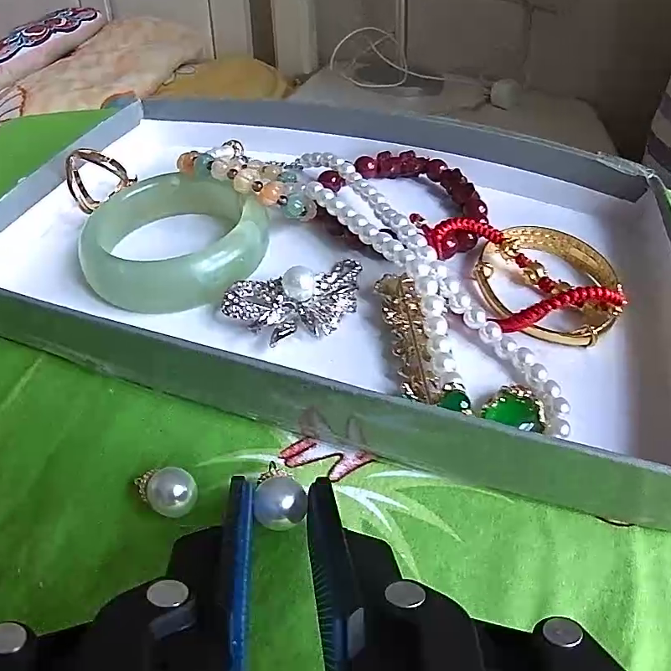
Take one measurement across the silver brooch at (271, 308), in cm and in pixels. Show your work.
Physical size ≈ 4.6 cm
Edges: (224, 317), (355, 293)
Apparent size = √((355 − 224)² + (317 − 293)²) = 133 px
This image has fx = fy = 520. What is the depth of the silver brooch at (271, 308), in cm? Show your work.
Distance from the camera = focal length × physical size / apparent size = 520 × 4.6 / 133 = 18.0 cm
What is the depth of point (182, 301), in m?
0.18
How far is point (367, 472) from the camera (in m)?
0.14
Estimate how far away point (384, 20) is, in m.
0.75
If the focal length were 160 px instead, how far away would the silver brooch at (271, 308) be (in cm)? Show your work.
Distance from the camera = focal length × physical size / apparent size = 160 × 4.6 / 133 = 5.5 cm
